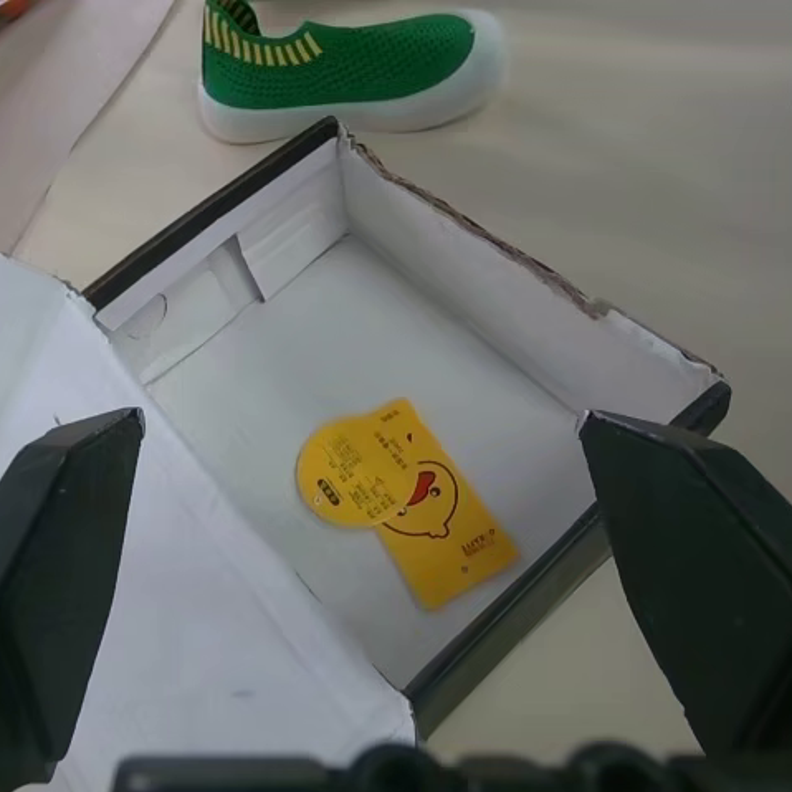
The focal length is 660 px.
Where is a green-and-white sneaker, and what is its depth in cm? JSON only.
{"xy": [417, 73], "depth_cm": 32.1}
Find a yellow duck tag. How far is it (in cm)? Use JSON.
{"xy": [447, 544], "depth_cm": 23.6}
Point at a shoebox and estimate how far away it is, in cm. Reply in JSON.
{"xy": [321, 293], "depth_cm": 29.5}
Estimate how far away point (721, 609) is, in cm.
7.0
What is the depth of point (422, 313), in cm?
28.1
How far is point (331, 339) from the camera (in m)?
0.28
